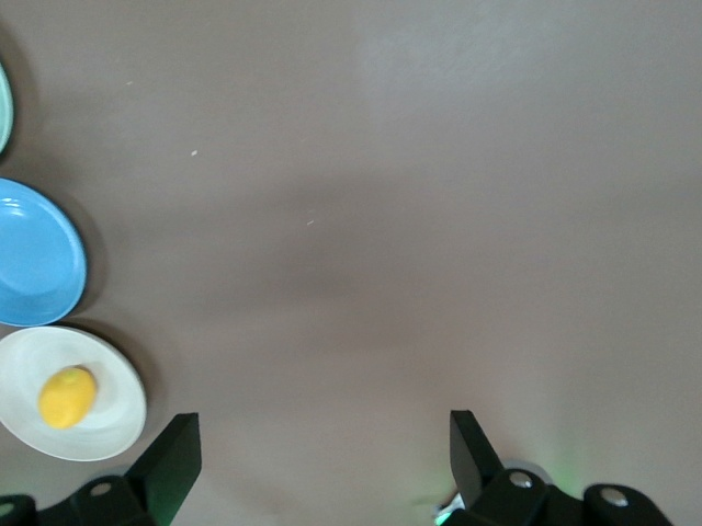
What distance is the spot at pixel 409,48 from the camera at, in cm?

Estimated at 45.1 centimeters.

I want to know how far the spot at pixel 409,48 is from the spot at pixel 228,232. Report lengths in cm.

Somewhere around 30.1 centimeters.

Along the viewing direction, how far away is the spot at pixel 75,510, in cm?

Looks like 9.7 centimeters.

Identify the one closer to the camera: the spot at pixel 397,189 or the spot at pixel 203,335.

the spot at pixel 397,189

Where along the depth axis is the spot at pixel 479,466, counting from the camera, in cm?

About 11.5 centimeters.

Given 50 centimeters, is the spot at pixel 365,486 nearer the camera than that? Answer yes or no.

No.

